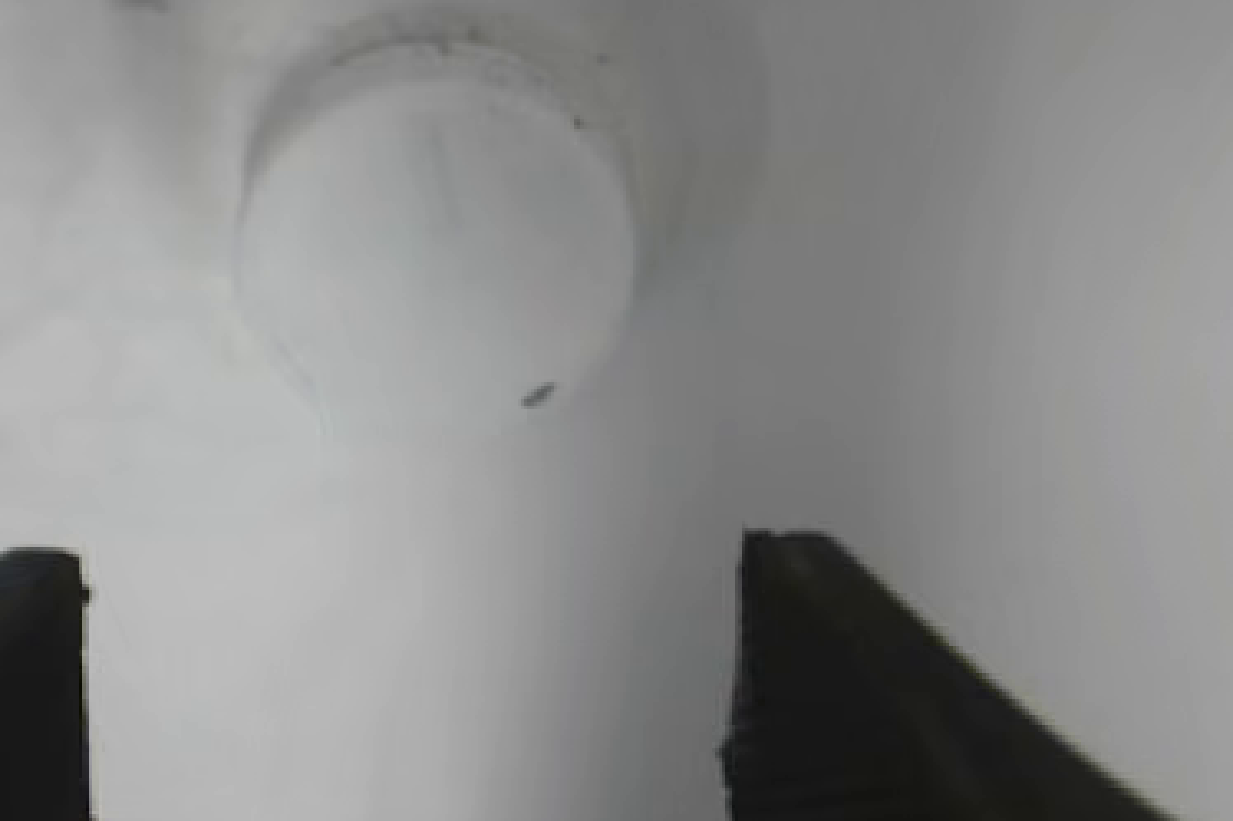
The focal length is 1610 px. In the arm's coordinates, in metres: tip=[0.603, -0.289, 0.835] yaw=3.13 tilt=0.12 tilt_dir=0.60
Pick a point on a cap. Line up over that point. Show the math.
Cap: pixel (433, 235)
Where the gripper would land: (451, 342)
Offset right in the image: about -0.002 m
Offset up in the image: about 0.012 m
Image right, in the arm's axes = (cos(yaw), sin(yaw)) = (cos(3.13), sin(3.13)) = (-1.000, 0.012)
Image up, in the arm's axes = (-sin(yaw), cos(yaw)) = (-0.012, -1.000)
Move = offset right * image right + offset up * image up = -0.002 * (-1.000, 0.012) + 0.012 * (-0.012, -1.000) = (0.002, -0.012) m
New position = tip + move = (0.603, -0.289) + (0.002, -0.012) = (0.605, -0.301) m
Length of the move = sqrt(0.002^2 + (-0.012)^2) = 0.012 m
Lined up to begin with (within 0.02 m)? 0.012 < 0.02, so yes
